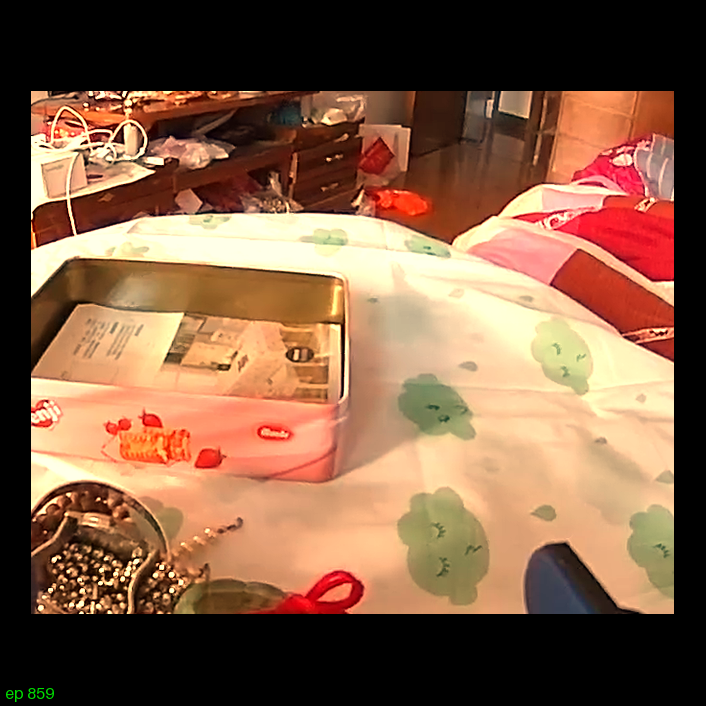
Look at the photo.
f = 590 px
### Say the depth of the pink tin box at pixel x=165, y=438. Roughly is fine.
Its depth is about 272 mm.

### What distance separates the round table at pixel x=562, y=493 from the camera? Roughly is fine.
The camera is 294 mm from the round table at pixel x=562, y=493.

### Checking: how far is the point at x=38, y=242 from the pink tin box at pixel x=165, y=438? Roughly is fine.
About 1103 mm apart.

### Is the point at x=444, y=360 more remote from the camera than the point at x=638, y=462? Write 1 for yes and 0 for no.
1

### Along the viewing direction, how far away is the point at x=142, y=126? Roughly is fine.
Looks like 1353 mm.

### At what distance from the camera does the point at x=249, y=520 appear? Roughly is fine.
I'd say 261 mm.

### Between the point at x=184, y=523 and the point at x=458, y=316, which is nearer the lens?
The point at x=184, y=523 is closer.

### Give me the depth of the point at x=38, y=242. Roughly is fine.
Its depth is about 1152 mm.

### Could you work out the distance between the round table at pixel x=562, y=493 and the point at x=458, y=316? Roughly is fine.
Roughly 180 mm.

